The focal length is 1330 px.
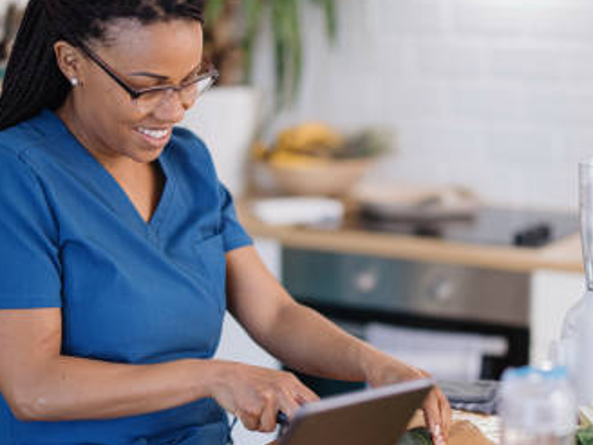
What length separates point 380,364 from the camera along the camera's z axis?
216 centimetres

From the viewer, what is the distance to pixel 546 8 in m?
3.97

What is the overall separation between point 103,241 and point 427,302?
5.51 feet

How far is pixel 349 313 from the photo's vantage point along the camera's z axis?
3756mm

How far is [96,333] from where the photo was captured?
208 centimetres

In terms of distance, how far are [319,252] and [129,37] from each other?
1796 millimetres

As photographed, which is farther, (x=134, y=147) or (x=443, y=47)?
(x=443, y=47)

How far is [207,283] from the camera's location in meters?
2.23

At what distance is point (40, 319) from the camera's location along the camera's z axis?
198cm

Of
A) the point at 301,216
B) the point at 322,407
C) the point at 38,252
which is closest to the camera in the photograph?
the point at 322,407

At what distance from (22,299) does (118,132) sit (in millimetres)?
306

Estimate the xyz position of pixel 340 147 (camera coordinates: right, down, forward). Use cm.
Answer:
(14, -24, 420)

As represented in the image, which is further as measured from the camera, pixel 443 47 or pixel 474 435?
pixel 443 47

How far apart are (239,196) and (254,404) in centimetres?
244

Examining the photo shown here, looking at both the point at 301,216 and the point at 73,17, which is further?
the point at 301,216

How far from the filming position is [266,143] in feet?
14.8

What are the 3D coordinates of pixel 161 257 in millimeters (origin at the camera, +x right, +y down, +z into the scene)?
(-215, 57, 2143)

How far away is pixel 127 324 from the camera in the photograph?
2.09 meters

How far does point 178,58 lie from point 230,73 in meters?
2.26

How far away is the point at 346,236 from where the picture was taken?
3.72 metres

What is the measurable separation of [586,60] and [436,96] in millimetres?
499

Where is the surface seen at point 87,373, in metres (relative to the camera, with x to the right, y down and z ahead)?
(-0.31, 0.22, 1.97)

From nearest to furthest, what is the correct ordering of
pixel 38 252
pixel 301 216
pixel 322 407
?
pixel 322 407, pixel 38 252, pixel 301 216
